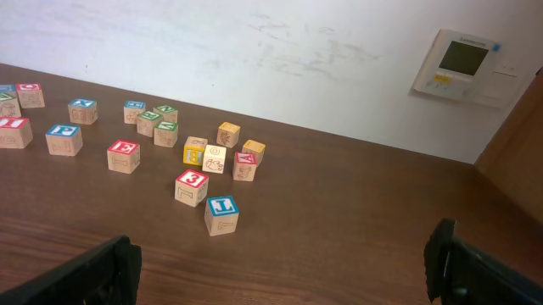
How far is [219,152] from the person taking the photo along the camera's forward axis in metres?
0.40

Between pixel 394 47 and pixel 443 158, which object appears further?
pixel 443 158

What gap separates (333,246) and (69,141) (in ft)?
1.19

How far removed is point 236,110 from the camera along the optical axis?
61.7 centimetres

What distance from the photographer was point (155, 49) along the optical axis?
552 millimetres

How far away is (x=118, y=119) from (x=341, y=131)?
0.46m

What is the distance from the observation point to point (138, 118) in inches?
17.58

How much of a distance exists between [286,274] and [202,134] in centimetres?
30.2

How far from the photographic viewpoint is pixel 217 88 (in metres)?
0.59

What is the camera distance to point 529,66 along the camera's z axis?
1.865 feet

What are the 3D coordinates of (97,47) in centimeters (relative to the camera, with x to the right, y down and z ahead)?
(-34.7, -21.2, 55.1)

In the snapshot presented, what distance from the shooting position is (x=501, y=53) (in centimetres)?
55.5

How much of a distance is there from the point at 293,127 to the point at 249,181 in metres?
0.25

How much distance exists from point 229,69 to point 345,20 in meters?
0.25

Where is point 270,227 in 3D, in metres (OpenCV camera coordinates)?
(0.001, 0.094, 0.342)

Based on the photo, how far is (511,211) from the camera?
51.9 centimetres

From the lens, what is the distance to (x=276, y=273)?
28.7 cm

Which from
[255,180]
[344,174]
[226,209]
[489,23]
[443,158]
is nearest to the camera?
[226,209]

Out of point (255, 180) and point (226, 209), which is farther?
point (255, 180)

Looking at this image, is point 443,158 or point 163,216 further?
point 443,158

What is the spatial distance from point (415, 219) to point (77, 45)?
703 mm

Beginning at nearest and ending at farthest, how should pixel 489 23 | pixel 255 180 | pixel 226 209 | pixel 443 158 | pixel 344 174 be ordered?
pixel 226 209 → pixel 255 180 → pixel 344 174 → pixel 489 23 → pixel 443 158

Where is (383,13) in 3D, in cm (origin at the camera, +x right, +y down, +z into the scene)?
(21.6, -26.3, 51.8)
